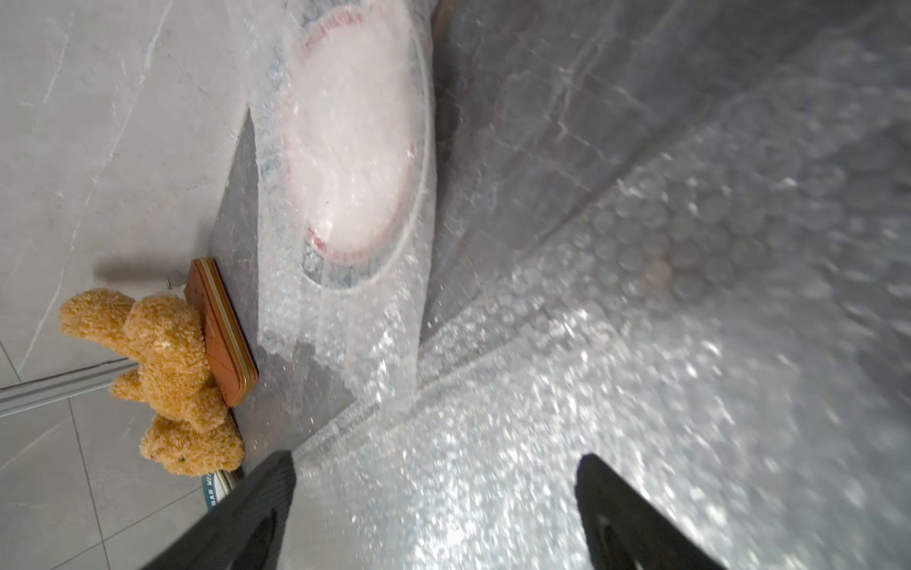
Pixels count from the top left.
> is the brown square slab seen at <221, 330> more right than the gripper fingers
no
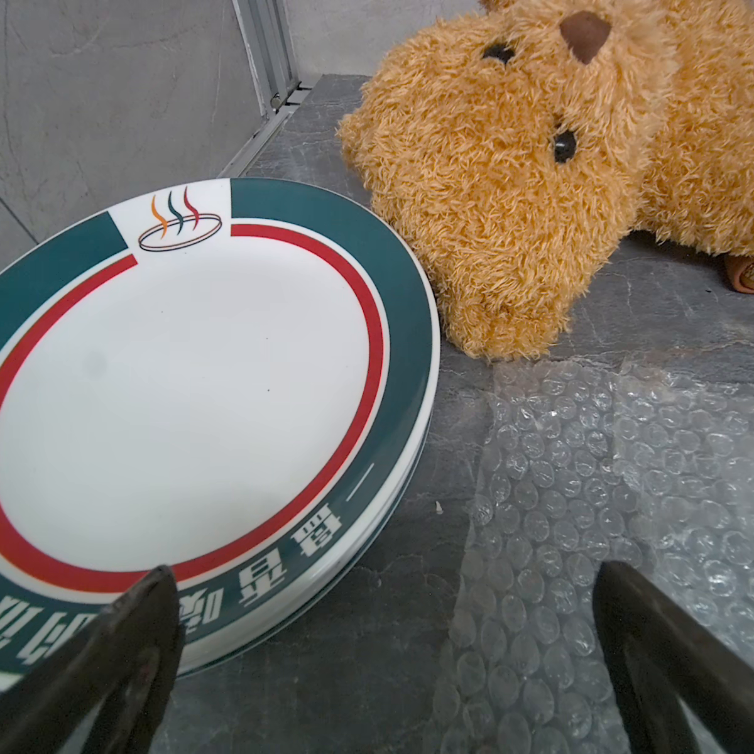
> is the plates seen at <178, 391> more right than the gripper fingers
no
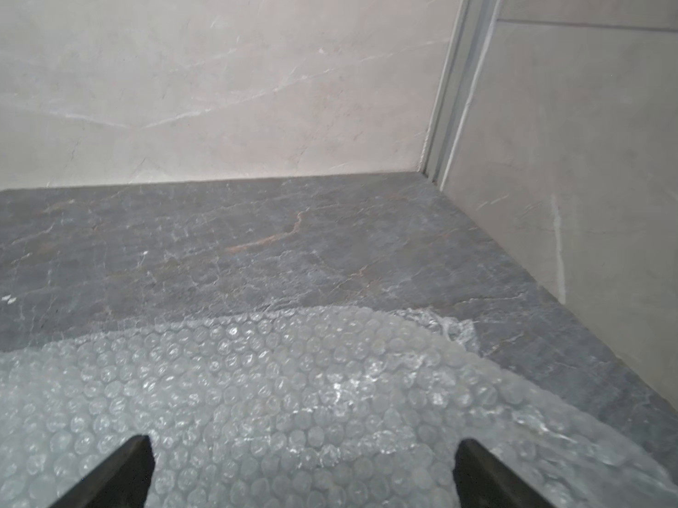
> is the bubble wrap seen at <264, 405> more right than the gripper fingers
no
